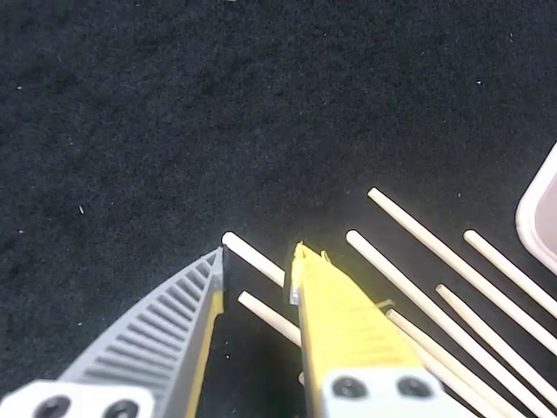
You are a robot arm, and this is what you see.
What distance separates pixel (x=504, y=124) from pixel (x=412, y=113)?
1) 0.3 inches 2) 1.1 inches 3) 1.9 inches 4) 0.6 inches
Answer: 3) 1.9 inches
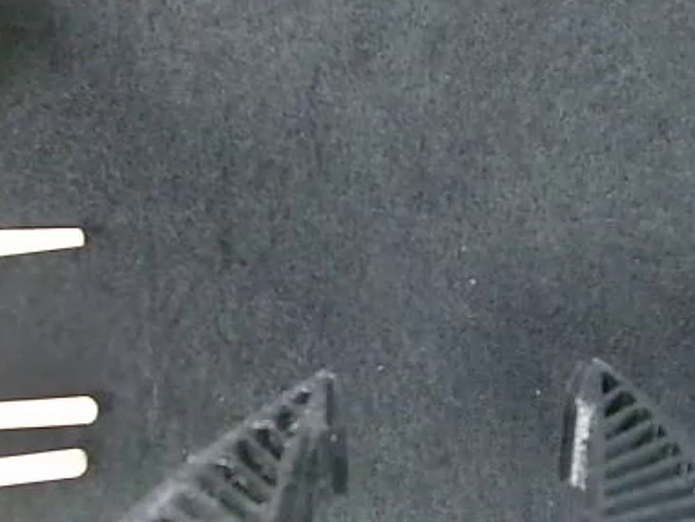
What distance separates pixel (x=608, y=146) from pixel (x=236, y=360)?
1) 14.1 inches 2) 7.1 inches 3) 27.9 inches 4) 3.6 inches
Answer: 4) 3.6 inches
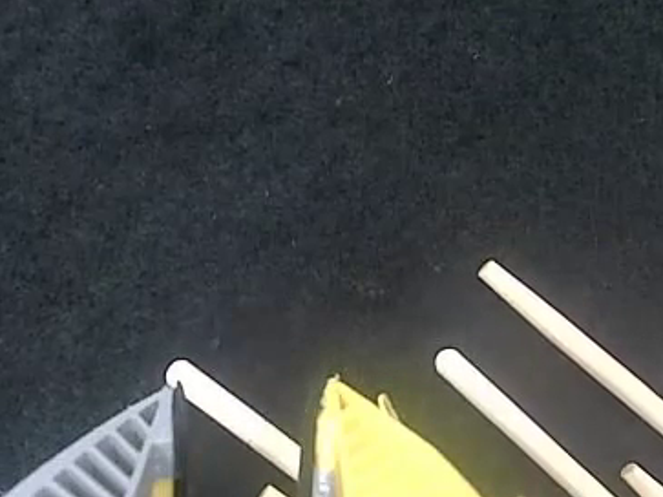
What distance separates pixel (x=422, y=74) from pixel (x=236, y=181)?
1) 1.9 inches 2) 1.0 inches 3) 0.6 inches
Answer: 1) 1.9 inches
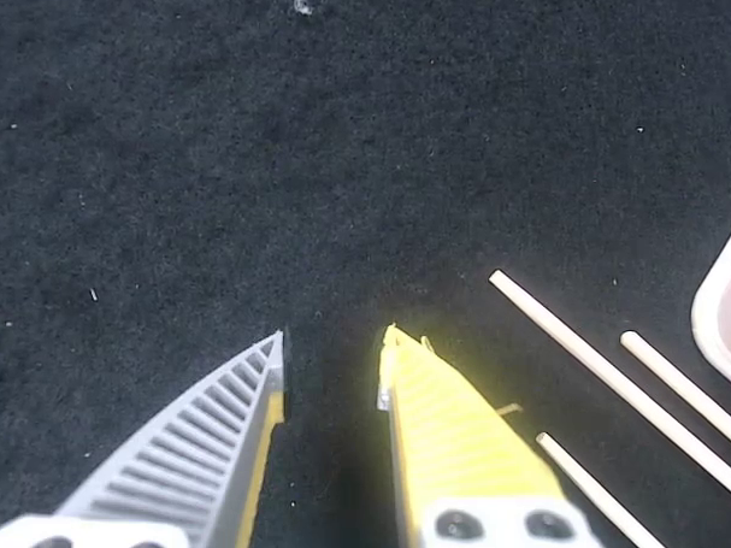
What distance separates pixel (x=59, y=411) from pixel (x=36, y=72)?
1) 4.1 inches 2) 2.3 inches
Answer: 1) 4.1 inches
